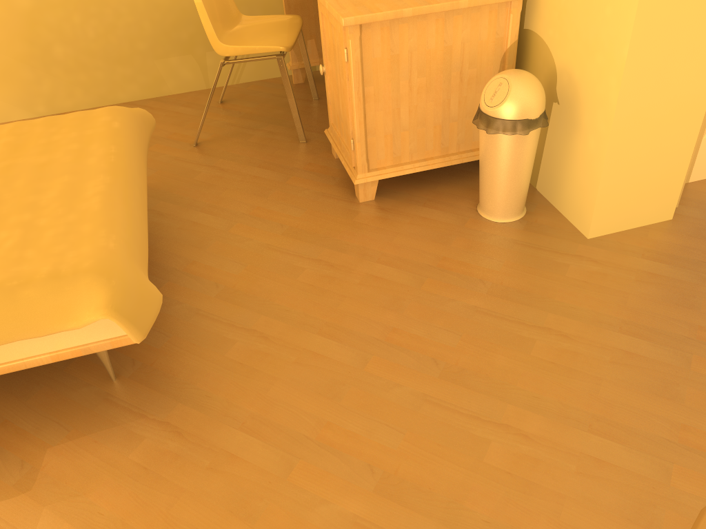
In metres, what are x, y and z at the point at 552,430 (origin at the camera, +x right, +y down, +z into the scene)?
(0.50, 0.42, 1.53)

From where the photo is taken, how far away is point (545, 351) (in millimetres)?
1744

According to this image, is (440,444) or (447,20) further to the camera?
(447,20)

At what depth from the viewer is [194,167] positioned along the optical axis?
2751 mm

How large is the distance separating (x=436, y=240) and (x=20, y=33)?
2.40 metres

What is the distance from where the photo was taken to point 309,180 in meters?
2.59

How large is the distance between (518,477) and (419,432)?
0.85 feet

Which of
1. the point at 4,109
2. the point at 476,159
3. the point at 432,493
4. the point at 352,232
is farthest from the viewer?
the point at 4,109

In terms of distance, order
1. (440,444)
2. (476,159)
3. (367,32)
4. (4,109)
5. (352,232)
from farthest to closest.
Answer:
1. (4,109)
2. (476,159)
3. (352,232)
4. (367,32)
5. (440,444)

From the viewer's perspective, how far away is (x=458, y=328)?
184 cm

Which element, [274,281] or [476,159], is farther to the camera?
[476,159]

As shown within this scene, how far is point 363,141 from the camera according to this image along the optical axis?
7.45ft

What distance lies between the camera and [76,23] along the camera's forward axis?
10.2 feet

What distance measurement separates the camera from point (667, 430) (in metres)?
1.51

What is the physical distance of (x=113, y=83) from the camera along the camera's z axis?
3321mm

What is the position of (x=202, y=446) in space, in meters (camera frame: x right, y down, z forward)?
(-0.39, 0.47, 1.56)

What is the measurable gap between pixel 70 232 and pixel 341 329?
2.64 feet

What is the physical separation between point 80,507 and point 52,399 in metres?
0.39

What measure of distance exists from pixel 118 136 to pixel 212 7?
1022 mm

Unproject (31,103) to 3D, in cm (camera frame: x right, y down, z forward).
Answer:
(-172, -86, 327)

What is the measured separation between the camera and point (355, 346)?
5.93ft

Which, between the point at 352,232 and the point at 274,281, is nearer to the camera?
the point at 274,281

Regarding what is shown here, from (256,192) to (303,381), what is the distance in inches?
42.2
